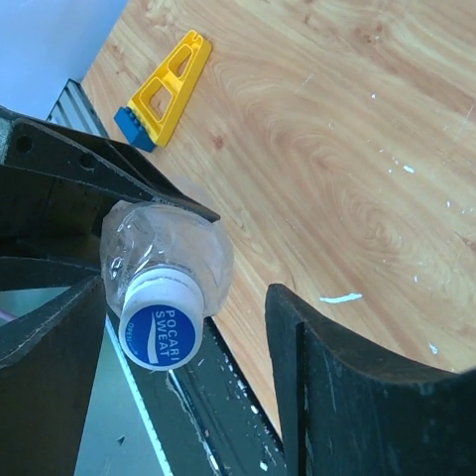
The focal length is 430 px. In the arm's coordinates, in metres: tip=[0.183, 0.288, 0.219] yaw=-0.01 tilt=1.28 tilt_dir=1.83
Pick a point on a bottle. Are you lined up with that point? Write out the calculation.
Bottle: pixel (166, 250)
Going straight down, the gripper lands at: (392, 324)
Gap right in the image ≈ -0.033 m
Gap up in the image ≈ 0.024 m
Image right, in the arm's axes = (cos(yaw), sin(yaw)) = (cos(-0.01), sin(-0.01)) = (1.000, -0.010)
Image up, in the arm's axes = (-sin(yaw), cos(yaw)) = (0.010, 1.000)
Move = gap right × image right + gap up × image up = -0.033 × (1.000, -0.010) + 0.024 × (0.010, 1.000) = (-0.033, 0.024) m
Target = tip + move = (0.183, 0.288) + (-0.033, 0.024) = (0.150, 0.312) m
Distance to move = √((-0.033)² + 0.024²) = 0.041 m
Lined up (within 0.02 m)? 0.041 ≥ 0.02, so no
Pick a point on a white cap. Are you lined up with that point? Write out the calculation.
White cap: pixel (163, 316)
Going straight down, the gripper lands at: (392, 324)
Gap right in the image ≈ -0.018 m
Gap up in the image ≈ -0.008 m
Image right, in the arm's axes = (cos(yaw), sin(yaw)) = (cos(-0.01), sin(-0.01)) = (1.000, -0.010)
Image up, in the arm's axes = (-sin(yaw), cos(yaw)) = (0.010, 1.000)
Move = gap right × image right + gap up × image up = -0.018 × (1.000, -0.010) + (-0.008) × (0.010, 1.000) = (-0.018, -0.008) m
Target = tip + move = (0.183, 0.288) + (-0.018, -0.008) = (0.165, 0.280) m
Distance to move = √((-0.018)² + (-0.008)²) = 0.01970 m
Lined up (within 0.02 m)? 0.01970 < 0.02, so yes
